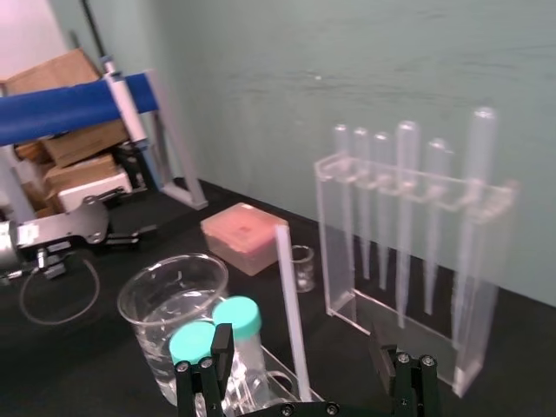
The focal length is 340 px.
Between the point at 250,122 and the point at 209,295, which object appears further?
the point at 250,122

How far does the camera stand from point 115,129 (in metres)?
1.79

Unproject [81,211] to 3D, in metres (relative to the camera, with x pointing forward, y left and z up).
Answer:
(0.422, 0.249, 0.003)

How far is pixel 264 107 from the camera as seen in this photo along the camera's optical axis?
0.99 meters

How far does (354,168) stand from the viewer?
0.31 m

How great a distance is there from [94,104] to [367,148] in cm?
50.7

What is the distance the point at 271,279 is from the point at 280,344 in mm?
115

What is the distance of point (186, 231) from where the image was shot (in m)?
0.63

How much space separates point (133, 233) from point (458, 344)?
0.36 m

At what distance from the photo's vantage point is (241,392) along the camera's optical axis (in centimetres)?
26.4

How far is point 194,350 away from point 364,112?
65.3 centimetres

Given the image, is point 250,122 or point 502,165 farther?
point 250,122

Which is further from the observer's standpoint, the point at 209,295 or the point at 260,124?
the point at 260,124

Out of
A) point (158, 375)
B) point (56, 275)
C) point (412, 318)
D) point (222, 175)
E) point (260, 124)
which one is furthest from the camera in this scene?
point (222, 175)

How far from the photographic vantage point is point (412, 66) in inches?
24.78

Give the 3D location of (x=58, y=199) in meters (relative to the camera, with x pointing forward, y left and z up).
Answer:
(1.608, 1.056, 0.069)

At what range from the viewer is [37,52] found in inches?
83.02

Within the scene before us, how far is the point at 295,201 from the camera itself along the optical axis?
3.495 feet

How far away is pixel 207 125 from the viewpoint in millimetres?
1272

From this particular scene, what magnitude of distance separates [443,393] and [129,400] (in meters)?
0.30

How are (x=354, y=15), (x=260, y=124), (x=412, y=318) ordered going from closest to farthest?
1. (x=412, y=318)
2. (x=354, y=15)
3. (x=260, y=124)

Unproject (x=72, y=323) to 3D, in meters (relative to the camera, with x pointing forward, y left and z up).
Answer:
(0.449, 0.277, -0.145)

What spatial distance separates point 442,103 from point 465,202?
1.492 ft
